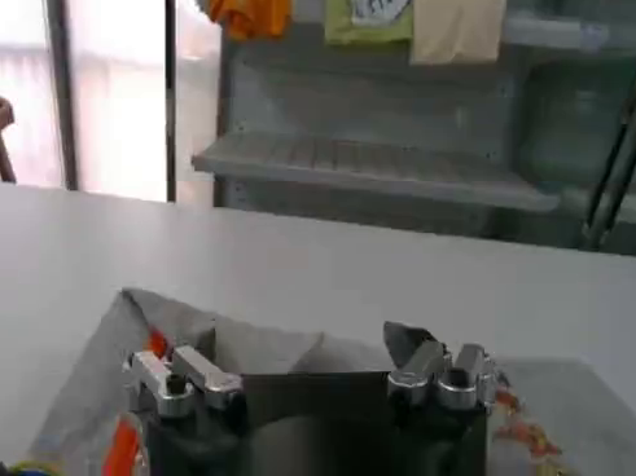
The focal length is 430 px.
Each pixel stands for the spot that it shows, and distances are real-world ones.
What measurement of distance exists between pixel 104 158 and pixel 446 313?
1.718m

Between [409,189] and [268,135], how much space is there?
1.775 ft

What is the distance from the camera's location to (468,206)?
56.15 inches

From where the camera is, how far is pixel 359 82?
1343 mm

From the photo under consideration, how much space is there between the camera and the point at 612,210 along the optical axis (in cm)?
96.1

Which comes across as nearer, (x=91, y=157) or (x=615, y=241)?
(x=615, y=241)

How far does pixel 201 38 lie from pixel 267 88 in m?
0.385

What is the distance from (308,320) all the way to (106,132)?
1662 millimetres

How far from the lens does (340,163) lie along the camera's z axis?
114.1cm

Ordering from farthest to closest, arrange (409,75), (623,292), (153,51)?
1. (153,51)
2. (409,75)
3. (623,292)

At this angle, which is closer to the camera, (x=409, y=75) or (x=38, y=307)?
(x=38, y=307)

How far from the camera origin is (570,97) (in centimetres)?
111.4

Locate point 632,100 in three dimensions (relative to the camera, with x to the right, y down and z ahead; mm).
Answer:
(622, -273, 887)

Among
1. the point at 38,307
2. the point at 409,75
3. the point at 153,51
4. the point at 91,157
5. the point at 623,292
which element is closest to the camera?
the point at 38,307

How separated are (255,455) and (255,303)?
0.237m

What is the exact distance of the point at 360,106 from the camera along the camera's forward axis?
4.490 ft

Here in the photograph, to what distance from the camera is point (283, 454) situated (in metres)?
0.110

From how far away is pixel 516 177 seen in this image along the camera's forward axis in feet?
4.058

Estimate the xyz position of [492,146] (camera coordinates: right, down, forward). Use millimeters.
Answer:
(550, -288, 1392)

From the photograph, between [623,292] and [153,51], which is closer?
[623,292]

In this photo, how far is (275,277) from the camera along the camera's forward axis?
39.0 cm

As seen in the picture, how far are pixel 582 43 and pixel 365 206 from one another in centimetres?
71.1

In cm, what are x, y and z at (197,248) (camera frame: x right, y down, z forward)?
(-12.2, 1.1, 42.7)
